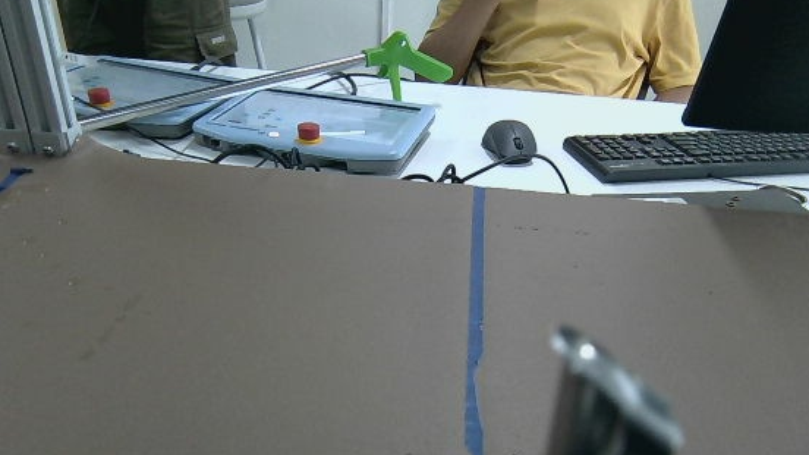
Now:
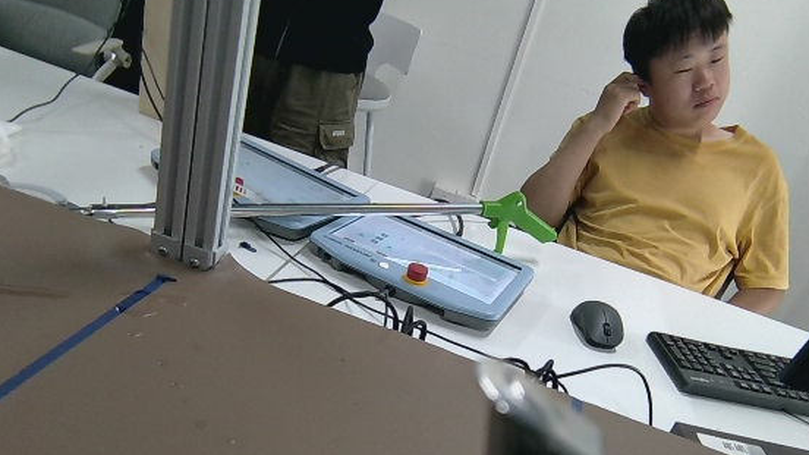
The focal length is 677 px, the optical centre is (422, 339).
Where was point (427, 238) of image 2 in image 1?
[317, 104]
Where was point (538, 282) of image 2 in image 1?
[444, 122]
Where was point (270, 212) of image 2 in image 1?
[142, 112]
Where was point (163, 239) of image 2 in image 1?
[7, 134]
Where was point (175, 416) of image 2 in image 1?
[46, 279]
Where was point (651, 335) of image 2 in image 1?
[566, 141]
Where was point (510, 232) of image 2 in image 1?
[407, 84]
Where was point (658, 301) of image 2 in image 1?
[569, 110]
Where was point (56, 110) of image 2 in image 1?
out of view
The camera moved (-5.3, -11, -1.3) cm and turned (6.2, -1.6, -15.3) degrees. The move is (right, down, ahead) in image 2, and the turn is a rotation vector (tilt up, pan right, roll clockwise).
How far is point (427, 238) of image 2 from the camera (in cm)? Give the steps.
Same point in image 1: (317, 104)
Lens distortion: small
Corrected for the turn = (317, 104) rotated by (-6.2, 1.6, 15.3) degrees = (393, 167)
Parallax in y = 167 - 238 = -71 px
Pixels from centre = 167 - 339 = -172 px
Depth = (focal length * move down - pixels from centre * move ahead) / parallax = (677 * (-11) - (-172) * (-1.3)) / (-71) = (-7447 - 223.6) / (-71) = -7670.6 / (-71) = 108.0 cm
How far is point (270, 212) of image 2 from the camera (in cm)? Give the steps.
Same point in image 1: (142, 112)
Lens distortion: small
Corrected for the turn = (142, 112) rotated by (-6.2, 1.6, 15.3) degrees = (230, 132)
Parallax in y = 132 - 212 = -80 px
Pixels from centre = 132 - 339 = -207 px
Depth = (focal length * move down - pixels from centre * move ahead) / parallax = (677 * (-11) - (-207) * (-1.3)) / (-80) = (-7447 - 269.1) / (-80) = -7716.1 / (-80) = 96.5 cm
